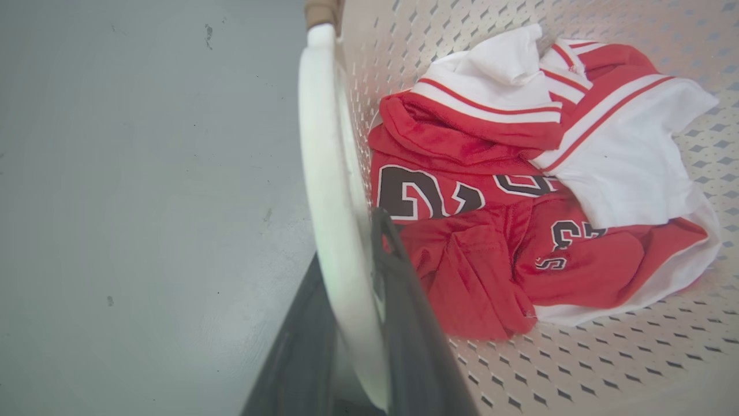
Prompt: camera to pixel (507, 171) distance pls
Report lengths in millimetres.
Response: 202

